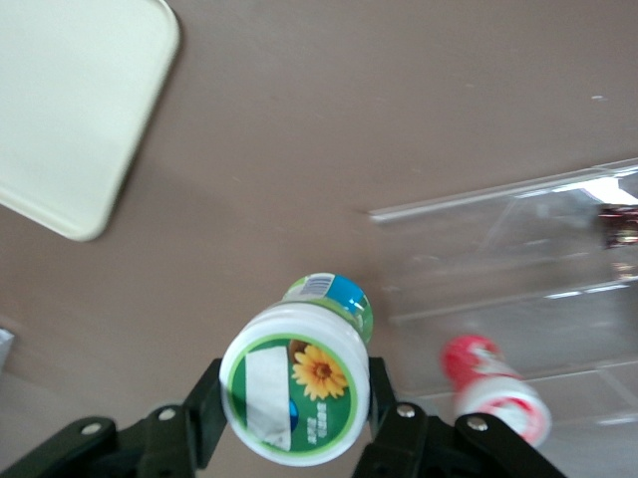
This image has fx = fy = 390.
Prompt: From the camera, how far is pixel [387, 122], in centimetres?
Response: 38.2 cm.

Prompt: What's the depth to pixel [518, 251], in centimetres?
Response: 40.8 cm.

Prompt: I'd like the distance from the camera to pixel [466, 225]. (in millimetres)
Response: 404 mm.

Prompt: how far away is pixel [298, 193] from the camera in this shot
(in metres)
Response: 0.404 m.

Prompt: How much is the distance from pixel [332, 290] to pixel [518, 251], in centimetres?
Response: 30.7 cm.

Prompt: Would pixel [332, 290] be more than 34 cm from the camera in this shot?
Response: No.

